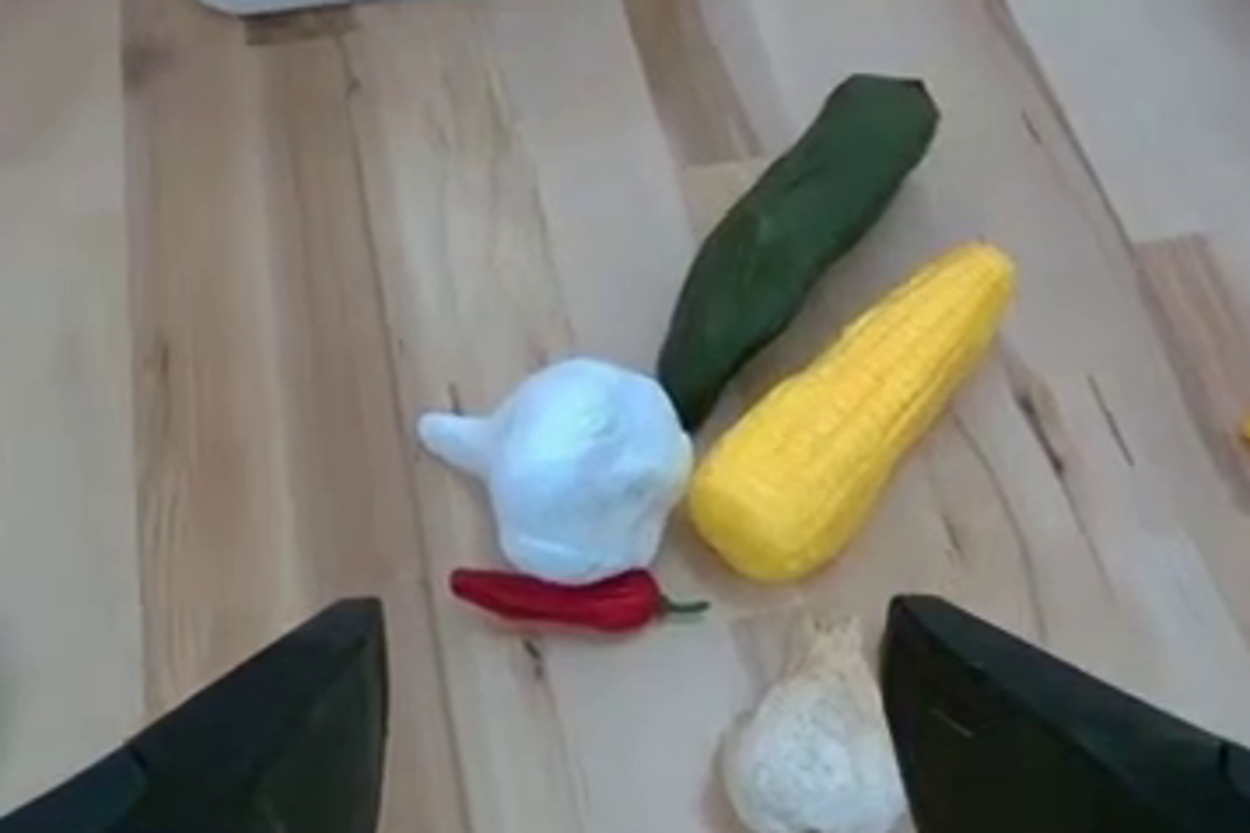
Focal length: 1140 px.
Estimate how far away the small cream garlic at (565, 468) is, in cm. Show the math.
Physical size ≈ 5.2 cm
Endpoints: (529, 377), (609, 575)
Size in pixels = √((609 - 529)² + (575 - 377)²) = 214 px
Depth = focal length · physical size / size in pixels = 1140 · 5.2 / 214 = 27.7 cm
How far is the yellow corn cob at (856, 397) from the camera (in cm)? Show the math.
Physical size ≈ 3.3 cm
Endpoints: (818, 359), (909, 450)
Size in pixels = √((909 - 818)² + (450 - 359)²) = 129 px
Depth = focal length · physical size / size in pixels = 1140 · 3.3 / 129 = 29.2 cm
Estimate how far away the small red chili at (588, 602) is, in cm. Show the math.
Physical size ≈ 5.3 cm
Endpoints: (463, 602), (670, 602)
Size in pixels = 670 - 463 = 207 px
Depth = focal length · physical size / size in pixels = 1140 · 5.3 / 207 = 29.2 cm
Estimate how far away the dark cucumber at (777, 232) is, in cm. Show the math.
Physical size ≈ 3.2 cm
Endpoints: (739, 200), (821, 270)
Size in pixels = √((821 - 739)² + (270 - 200)²) = 108 px
Depth = focal length · physical size / size in pixels = 1140 · 3.2 / 108 = 33.8 cm
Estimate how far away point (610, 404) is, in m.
0.275
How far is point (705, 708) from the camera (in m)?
0.289
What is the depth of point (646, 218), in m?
0.358
